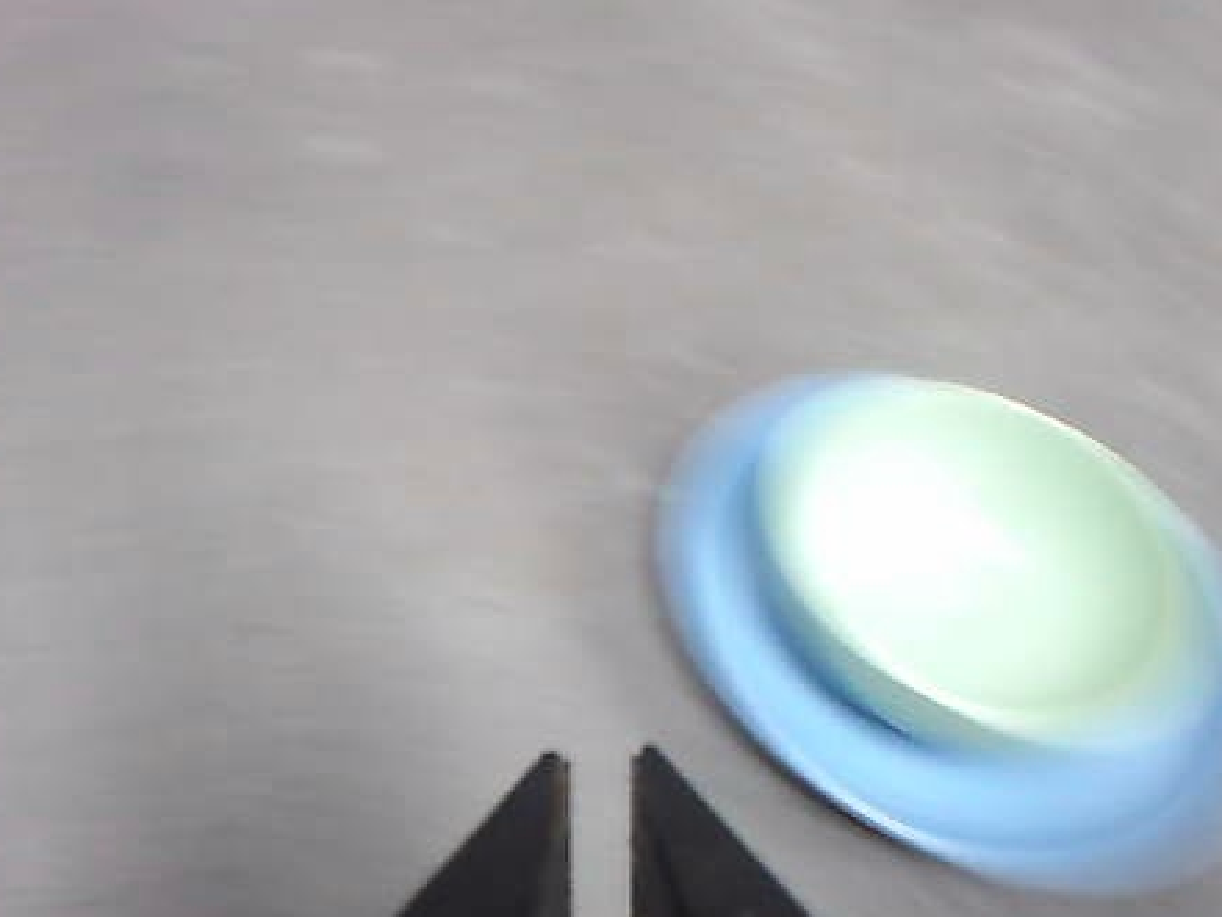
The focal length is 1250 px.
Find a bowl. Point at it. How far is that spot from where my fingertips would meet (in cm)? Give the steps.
Where the fingertips would meet: at (613, 788), depth: about 12.3 cm
Bowl: at (985, 552), depth: about 44.9 cm
Ahead = object depth - fingertip depth = 44.9 - 12.3 = 32.6 cm
Right of the fingertips: about 13.5 cm
Down from the fingertips: about -0.6 cm
Total distance = sqrt(ahead^2 + right^2 + down^2) = sqrt(32.6^2 + 13.5^2 + (-0.6)^2) = 35.3 cm
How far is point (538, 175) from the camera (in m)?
0.590
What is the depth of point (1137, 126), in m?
0.698
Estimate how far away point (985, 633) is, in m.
0.428
